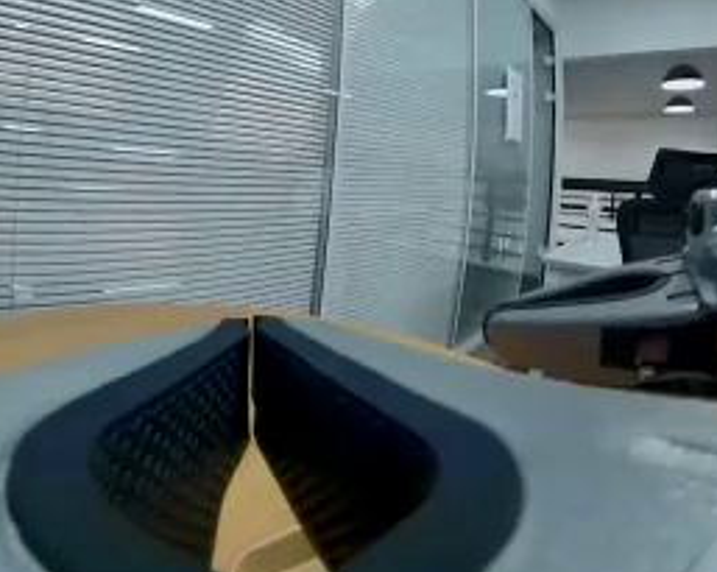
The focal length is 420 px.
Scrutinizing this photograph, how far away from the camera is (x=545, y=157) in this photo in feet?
11.83

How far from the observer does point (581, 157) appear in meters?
4.37

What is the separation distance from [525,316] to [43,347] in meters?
0.65

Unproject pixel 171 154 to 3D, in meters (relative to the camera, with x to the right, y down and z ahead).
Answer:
(-0.437, -0.288, 0.892)

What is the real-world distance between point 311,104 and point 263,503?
109.4cm

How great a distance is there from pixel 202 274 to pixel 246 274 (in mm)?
150

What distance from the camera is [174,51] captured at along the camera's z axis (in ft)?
2.65

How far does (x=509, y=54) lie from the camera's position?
2450 millimetres

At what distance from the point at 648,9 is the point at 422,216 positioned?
11.156ft

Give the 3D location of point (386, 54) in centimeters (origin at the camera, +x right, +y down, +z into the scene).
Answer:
(13.7, -85.0, 143.6)

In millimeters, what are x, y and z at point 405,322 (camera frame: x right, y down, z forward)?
(209, 162, 1985)

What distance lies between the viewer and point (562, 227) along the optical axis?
4.44 metres

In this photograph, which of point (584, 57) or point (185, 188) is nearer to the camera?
point (185, 188)

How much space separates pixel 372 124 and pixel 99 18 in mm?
1023

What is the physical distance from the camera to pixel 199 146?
0.94 m

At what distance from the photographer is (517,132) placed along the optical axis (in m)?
2.73

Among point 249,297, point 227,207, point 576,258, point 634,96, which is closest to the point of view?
point 227,207

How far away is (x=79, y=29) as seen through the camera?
2.037 feet

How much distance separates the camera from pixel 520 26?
2.58m

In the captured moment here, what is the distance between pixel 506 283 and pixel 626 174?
2453 millimetres

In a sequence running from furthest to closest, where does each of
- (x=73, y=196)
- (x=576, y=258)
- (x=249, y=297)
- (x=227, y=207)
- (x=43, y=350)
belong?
(x=576, y=258) → (x=249, y=297) → (x=227, y=207) → (x=73, y=196) → (x=43, y=350)

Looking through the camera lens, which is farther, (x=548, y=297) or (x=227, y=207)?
(x=227, y=207)

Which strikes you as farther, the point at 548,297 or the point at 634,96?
the point at 634,96
